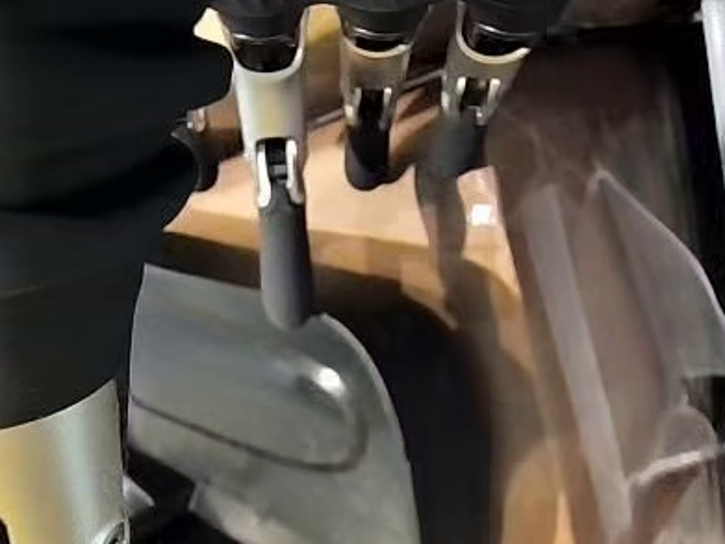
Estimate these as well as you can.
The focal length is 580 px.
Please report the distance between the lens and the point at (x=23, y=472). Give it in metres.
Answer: 0.070 metres.
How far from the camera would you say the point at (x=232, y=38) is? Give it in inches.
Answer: 4.3 inches.
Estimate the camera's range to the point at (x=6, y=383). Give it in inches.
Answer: 2.4 inches.
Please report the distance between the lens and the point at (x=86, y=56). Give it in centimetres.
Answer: 4.7 centimetres.
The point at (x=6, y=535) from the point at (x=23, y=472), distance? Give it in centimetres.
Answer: 1.2 centimetres.
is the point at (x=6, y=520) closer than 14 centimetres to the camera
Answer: Yes.
